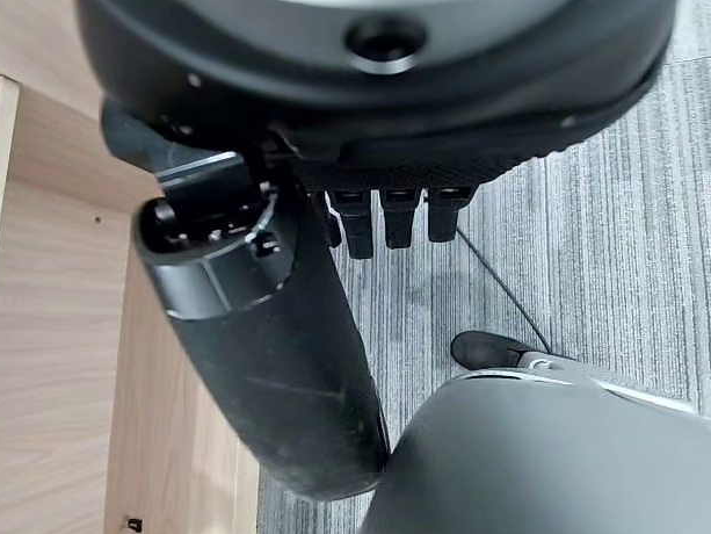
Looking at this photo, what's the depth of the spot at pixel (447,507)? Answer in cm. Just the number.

8.7

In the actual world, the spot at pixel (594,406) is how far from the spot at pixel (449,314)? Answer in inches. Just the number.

20.0

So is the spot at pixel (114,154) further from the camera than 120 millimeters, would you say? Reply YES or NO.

NO

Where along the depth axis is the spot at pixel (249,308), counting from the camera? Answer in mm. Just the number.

69

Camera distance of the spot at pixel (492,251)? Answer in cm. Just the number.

60.9

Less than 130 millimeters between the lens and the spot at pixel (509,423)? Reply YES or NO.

YES

